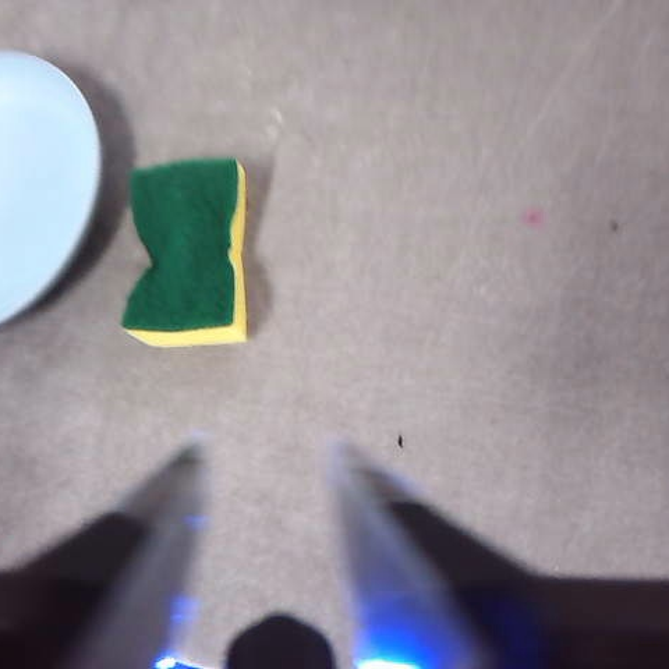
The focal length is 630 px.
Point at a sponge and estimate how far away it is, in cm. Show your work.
Pixel: (190, 202)
Edges: (184, 160), (184, 344)
Apparent span = 344 − 160 = 184 px
Actual span ≈ 10.4 cm
Distance = focal length × actual span ÷ apparent span = 630 × 10.4 ÷ 184 = 35.6 cm
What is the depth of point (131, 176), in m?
0.366
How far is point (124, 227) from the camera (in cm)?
39.8
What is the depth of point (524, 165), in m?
0.329
